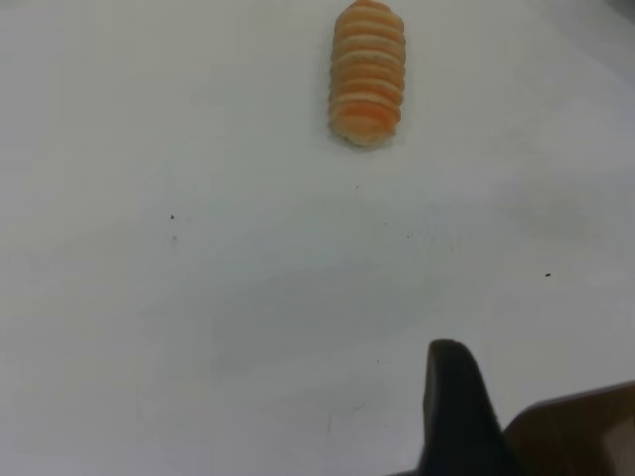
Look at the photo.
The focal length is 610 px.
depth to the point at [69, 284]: 48 centimeters.
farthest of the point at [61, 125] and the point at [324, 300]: The point at [61, 125].
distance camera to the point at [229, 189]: 51 centimeters.
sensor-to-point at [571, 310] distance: 44 centimeters.
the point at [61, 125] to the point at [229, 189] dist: 17 centimeters.
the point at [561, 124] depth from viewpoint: 52 centimeters.
